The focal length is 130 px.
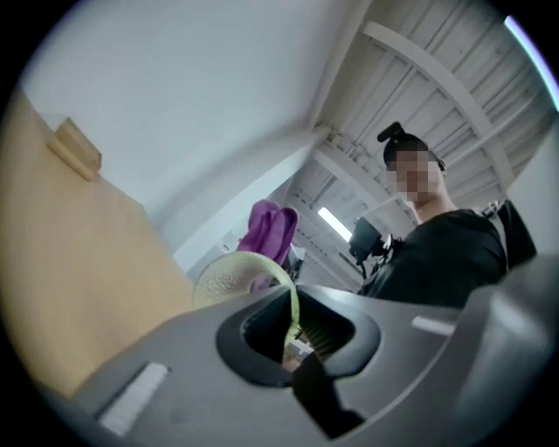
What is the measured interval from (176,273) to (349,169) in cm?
198.0

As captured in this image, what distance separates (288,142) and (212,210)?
3.251 ft

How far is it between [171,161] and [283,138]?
3.487ft

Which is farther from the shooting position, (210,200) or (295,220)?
(210,200)

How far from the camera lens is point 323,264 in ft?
11.565

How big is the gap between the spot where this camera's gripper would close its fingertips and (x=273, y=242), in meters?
0.074

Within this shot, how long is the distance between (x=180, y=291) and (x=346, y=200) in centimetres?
250.8

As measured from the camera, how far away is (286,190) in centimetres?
272.7

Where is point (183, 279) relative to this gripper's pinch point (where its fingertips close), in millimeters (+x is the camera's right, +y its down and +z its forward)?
(-477, 213, 372)

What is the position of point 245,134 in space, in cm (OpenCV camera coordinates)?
(-30.8, -65.2, 86.3)

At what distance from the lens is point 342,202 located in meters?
2.393

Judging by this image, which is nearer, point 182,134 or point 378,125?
point 182,134

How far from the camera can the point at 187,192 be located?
80.5cm

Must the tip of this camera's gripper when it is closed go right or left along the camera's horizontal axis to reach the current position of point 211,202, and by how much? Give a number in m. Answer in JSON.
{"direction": "left", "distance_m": 0.569}

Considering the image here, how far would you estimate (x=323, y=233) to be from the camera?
3241 millimetres

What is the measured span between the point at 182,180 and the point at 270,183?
2.658 feet

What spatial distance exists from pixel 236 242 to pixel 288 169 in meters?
1.067

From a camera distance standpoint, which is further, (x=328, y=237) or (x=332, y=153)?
(x=328, y=237)

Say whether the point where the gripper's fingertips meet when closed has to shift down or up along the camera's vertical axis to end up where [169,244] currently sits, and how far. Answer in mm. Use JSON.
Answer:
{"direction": "down", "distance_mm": 115}

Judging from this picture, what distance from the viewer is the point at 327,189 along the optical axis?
240.1 cm

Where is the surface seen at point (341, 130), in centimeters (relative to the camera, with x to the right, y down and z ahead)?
(70.1, -118.2, 143.9)

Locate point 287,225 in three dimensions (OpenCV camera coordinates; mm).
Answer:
(1, 6, 182)

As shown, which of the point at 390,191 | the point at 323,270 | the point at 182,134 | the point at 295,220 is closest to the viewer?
the point at 295,220

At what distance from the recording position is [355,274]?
3246 millimetres

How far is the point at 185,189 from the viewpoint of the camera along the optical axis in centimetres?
77.5

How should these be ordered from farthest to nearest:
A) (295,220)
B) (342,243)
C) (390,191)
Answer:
(342,243) → (390,191) → (295,220)

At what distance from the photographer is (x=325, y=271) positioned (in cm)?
353.1
